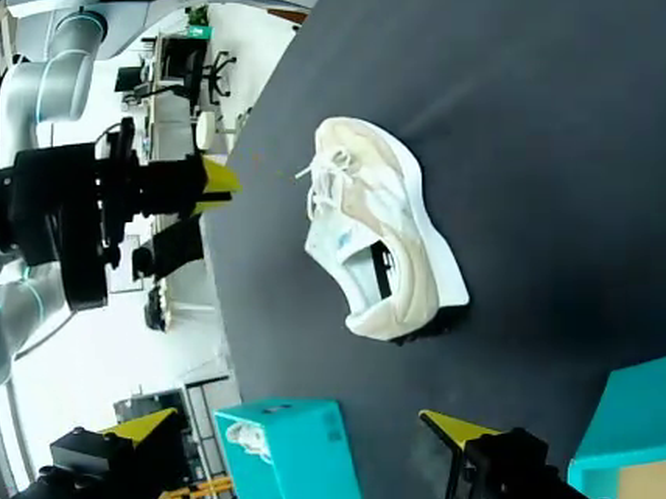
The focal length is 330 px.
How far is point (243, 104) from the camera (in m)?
2.67
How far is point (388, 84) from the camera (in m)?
0.34
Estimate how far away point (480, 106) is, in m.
0.25
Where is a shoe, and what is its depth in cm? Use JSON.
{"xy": [372, 237], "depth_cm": 29.2}
